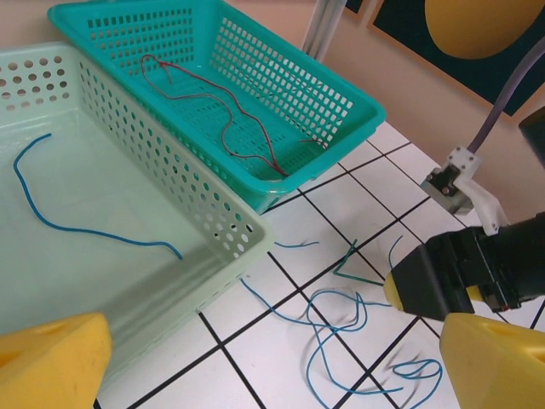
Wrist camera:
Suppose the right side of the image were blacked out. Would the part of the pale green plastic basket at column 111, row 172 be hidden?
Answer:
no
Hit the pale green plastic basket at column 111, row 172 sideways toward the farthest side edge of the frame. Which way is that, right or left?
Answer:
right
